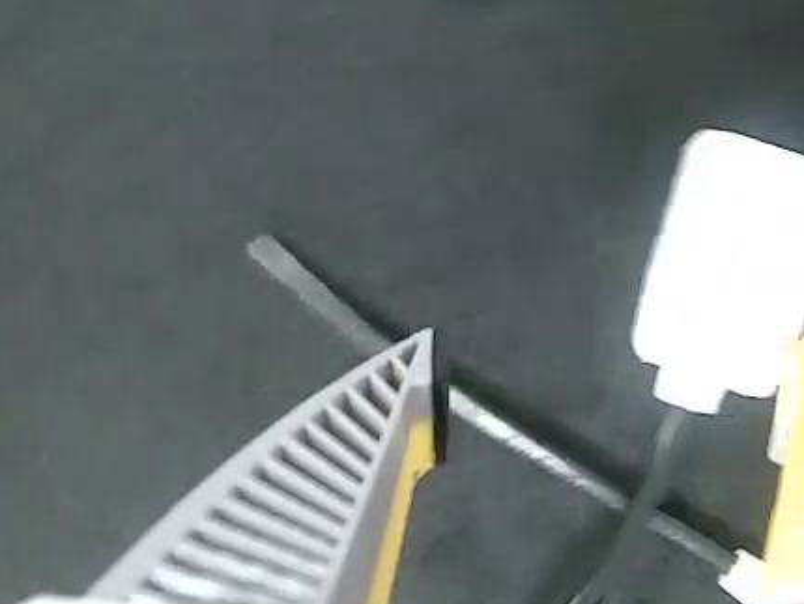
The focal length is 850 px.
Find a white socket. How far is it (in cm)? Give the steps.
Location: (741, 257)
Edge pixels: (690, 410), (777, 147)
Span in the image = sqrt((777 - 690)^2 + (410 - 147)^2) = 277 px
Actual span: about 5.9 cm
Distance from the camera = focal length * actual span / span in the image = 850 * 5.9 / 277 = 18.1 cm
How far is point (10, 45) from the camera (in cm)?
21.0
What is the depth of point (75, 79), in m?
0.207
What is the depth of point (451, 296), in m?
0.195
